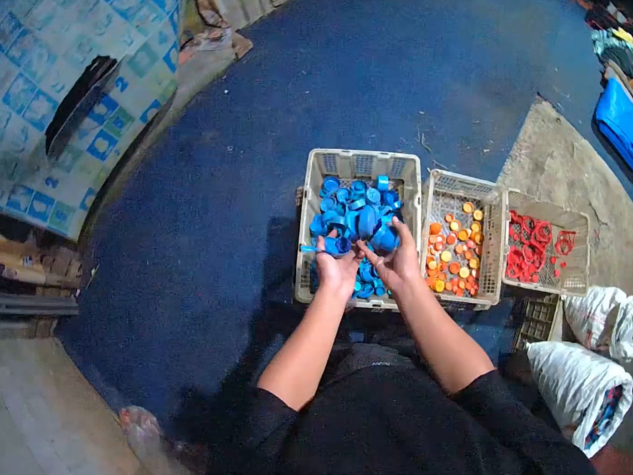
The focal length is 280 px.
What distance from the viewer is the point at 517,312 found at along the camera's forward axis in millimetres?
1193

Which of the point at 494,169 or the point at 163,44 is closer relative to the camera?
the point at 163,44

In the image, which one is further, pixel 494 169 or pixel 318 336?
pixel 494 169

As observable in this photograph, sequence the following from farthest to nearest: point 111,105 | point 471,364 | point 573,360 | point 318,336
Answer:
point 111,105 → point 573,360 → point 318,336 → point 471,364

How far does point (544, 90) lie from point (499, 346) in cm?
192.5

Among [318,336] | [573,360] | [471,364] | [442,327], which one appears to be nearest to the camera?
[471,364]

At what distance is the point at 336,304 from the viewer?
0.493 metres

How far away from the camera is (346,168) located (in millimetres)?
917

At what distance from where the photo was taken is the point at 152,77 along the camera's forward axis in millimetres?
1153

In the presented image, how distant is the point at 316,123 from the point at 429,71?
2.707 feet

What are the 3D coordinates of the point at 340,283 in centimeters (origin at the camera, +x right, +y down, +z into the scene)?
(4.4, 8.4, 51.3)

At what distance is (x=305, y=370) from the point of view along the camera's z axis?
422 mm

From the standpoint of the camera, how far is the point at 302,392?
15.98 inches

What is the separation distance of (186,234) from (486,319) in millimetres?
1794

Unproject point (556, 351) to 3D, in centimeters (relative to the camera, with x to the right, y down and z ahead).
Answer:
(101.1, 48.0, 78.3)

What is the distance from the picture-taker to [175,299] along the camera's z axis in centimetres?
147.8

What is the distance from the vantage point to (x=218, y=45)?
4.838 ft

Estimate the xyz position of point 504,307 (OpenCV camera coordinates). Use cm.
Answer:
(101.8, 37.6, 123.6)

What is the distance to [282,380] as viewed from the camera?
41.1 centimetres

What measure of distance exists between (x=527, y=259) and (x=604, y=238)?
116.5 centimetres

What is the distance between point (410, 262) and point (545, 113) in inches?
79.65

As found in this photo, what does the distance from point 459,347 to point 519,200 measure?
87.4 cm

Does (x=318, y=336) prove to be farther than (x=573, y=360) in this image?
No
